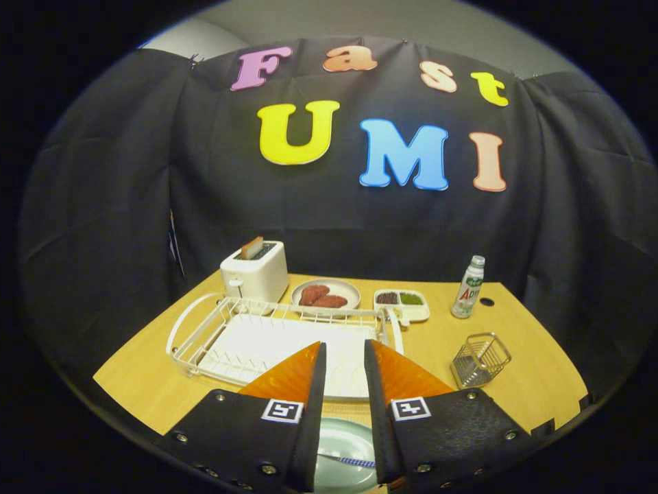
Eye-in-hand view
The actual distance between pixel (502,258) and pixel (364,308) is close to 29.1 inches.
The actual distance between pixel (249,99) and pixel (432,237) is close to 39.9 inches.
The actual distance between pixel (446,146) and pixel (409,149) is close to 6.5 inches.
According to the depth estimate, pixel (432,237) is 32.3 inches from the camera.
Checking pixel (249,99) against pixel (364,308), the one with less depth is pixel (364,308).
